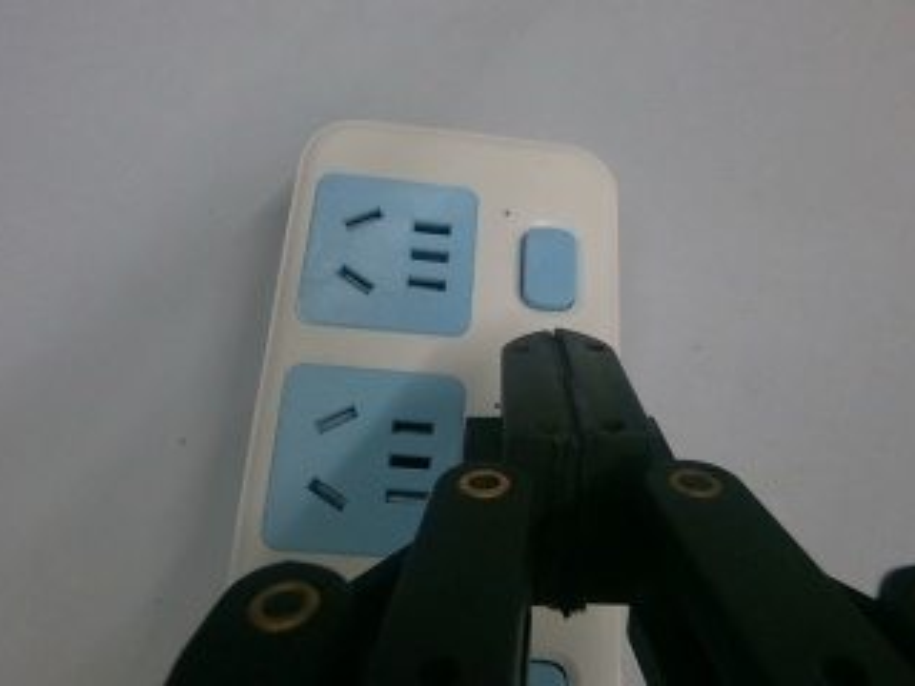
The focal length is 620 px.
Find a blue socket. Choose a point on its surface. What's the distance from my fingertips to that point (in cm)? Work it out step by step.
Where the fingertips would meet: pixel (547, 384), depth ≈ 11.4 cm
Blue socket: pixel (370, 458), depth ≈ 11.5 cm
Ahead = object depth - fingertip depth = 11.5 - 11.4 = 0.1 cm
Right of the fingertips ≈ -3.3 cm
Down from the fingertips ≈ 1.4 cm
Total distance = √(ahead² + right² + down²) = √(0.1² + (-3.3)² + 1.4²) = 3.6 cm
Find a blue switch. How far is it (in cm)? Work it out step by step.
Position in the image: (550, 267)
Edges: (521, 268), (576, 268)
Apparent size = 576 - 521 = 55 px
Real size ≈ 1.2 cm
Distance from the camera = focal length × real size / apparent size = 620 × 1.2 / 55 = 13.5 cm
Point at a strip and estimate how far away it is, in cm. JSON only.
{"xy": [444, 301], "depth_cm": 12.6}
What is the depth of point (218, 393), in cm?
14.5
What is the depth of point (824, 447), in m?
0.159
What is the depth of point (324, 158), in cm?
13.3
